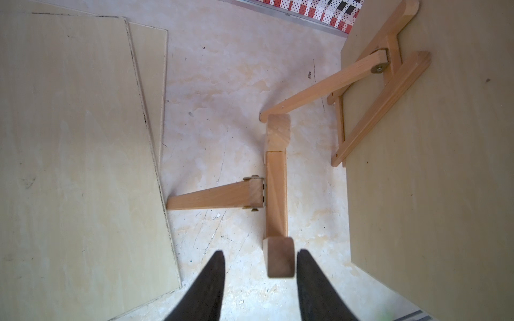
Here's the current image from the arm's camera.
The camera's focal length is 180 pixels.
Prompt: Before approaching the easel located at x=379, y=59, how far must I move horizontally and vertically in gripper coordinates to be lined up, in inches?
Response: To center the easel located at x=379, y=59 on the tool axis, the gripper moves 6.0 inches right and 3.5 inches up.

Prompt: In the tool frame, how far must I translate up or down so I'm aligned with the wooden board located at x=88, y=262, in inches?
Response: The up/down offset of the wooden board located at x=88, y=262 from the tool axis, in the gripper frame, is 5.7 inches down.

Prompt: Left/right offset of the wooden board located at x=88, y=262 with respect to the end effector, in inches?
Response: For the wooden board located at x=88, y=262: 9.4 inches left.

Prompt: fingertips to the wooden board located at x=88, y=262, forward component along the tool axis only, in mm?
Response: Looks like 100 millimetres.

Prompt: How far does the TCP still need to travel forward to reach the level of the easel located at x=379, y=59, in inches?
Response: About 7.7 inches.

